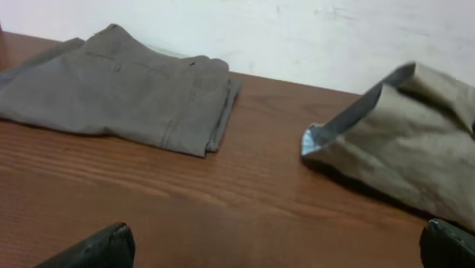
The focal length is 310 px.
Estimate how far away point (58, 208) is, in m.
0.283
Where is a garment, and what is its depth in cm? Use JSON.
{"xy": [99, 86], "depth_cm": 42.3}
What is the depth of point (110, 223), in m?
0.280
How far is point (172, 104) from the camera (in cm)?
42.5
